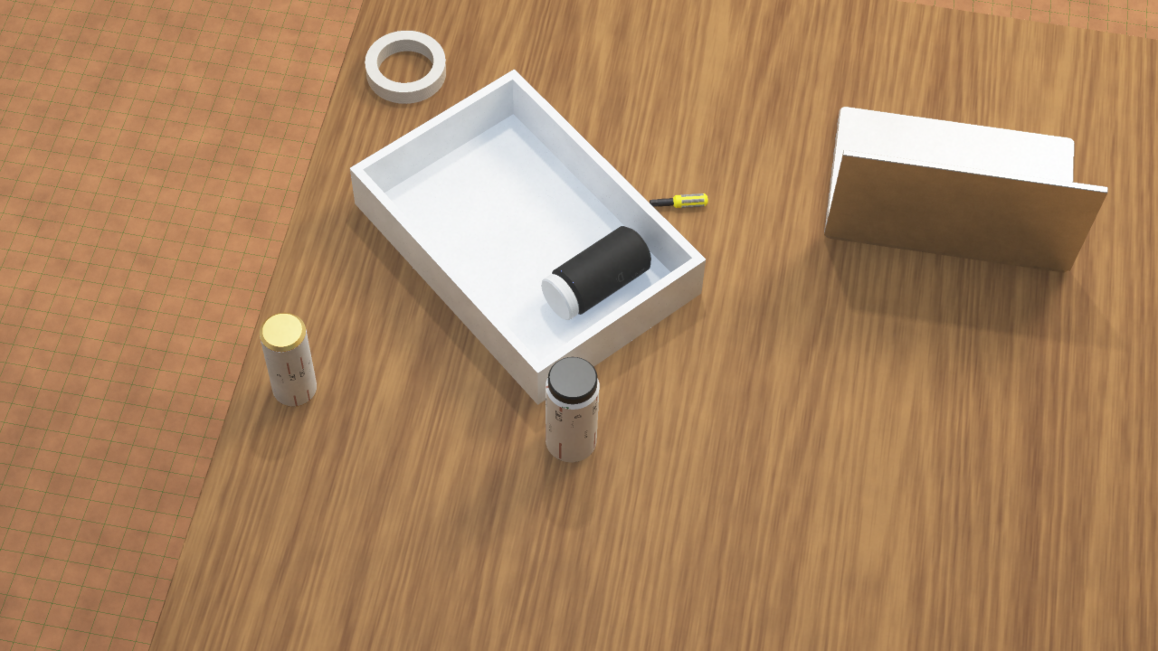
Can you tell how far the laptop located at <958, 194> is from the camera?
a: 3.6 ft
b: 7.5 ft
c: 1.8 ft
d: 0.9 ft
b

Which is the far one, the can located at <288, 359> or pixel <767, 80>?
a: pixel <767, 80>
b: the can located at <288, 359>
a

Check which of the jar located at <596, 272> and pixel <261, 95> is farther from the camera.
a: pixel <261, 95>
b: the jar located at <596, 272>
a

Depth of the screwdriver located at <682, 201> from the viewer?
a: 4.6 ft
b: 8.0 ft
b

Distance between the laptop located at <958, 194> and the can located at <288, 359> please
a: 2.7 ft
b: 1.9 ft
a

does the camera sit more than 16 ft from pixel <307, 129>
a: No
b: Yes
a

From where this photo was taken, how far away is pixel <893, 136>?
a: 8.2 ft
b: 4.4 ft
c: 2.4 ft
a

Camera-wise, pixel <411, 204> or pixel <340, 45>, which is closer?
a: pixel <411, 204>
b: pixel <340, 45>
a

